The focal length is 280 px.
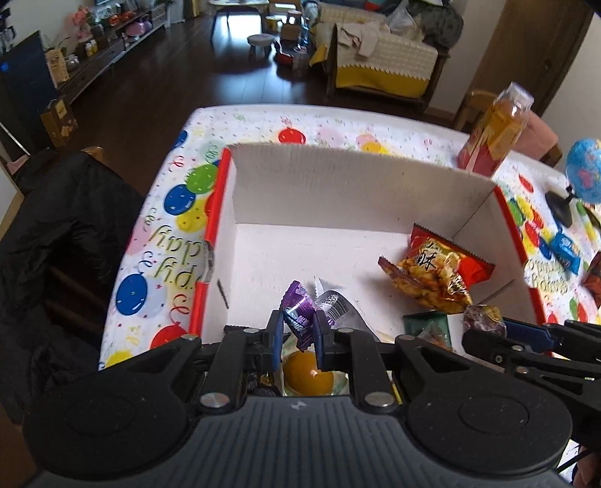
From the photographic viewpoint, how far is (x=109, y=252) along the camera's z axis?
1.211 ft

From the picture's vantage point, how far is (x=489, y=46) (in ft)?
4.227

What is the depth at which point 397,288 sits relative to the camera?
0.264 meters

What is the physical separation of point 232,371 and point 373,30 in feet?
6.503

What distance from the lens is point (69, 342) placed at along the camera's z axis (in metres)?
0.252

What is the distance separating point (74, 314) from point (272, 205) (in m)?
0.379

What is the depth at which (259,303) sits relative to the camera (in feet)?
0.867

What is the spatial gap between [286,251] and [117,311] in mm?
189

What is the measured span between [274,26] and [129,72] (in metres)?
1.700

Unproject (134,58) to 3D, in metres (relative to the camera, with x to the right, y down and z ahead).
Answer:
(-1.747, -2.058, 2.111)

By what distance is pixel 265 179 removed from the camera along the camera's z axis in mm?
252

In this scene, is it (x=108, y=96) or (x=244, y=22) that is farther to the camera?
(x=244, y=22)

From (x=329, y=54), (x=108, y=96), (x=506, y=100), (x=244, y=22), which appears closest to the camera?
(x=506, y=100)

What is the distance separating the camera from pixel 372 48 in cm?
138.4

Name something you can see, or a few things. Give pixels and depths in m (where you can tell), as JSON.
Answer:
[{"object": "box", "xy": [338, 188], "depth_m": 0.263}, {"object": "purple candy", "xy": [299, 314], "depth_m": 0.147}, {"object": "jelly cup", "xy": [308, 375], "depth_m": 0.207}, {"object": "clear wrapper", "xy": [334, 304]}]

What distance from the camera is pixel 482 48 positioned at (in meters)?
1.333

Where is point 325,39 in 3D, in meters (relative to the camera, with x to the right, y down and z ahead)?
(0.194, -1.466, 1.552)

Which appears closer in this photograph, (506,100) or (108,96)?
(506,100)
